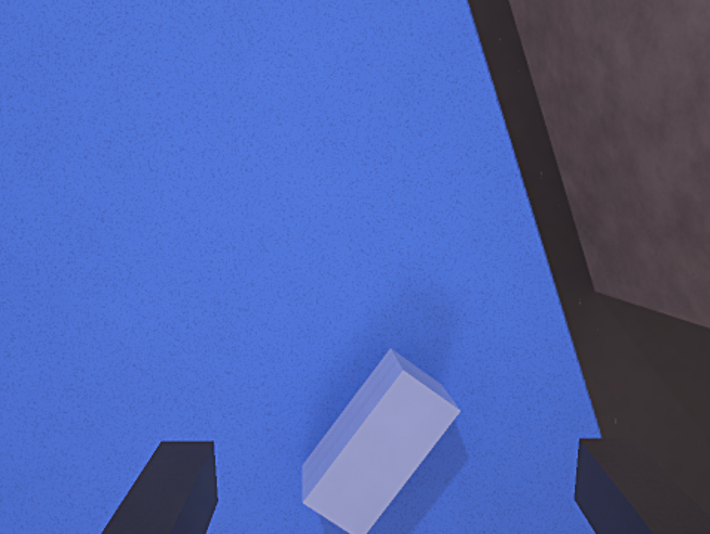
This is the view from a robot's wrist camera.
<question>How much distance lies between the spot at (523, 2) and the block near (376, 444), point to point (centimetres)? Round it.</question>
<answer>95</answer>
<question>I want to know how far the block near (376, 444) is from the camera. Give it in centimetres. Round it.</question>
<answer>34</answer>
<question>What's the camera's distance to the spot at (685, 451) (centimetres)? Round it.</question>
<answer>123</answer>
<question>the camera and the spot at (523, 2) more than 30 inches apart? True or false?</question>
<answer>True</answer>
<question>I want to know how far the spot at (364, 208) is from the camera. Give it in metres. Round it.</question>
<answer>0.37</answer>
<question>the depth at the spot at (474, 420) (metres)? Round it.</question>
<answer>0.39</answer>
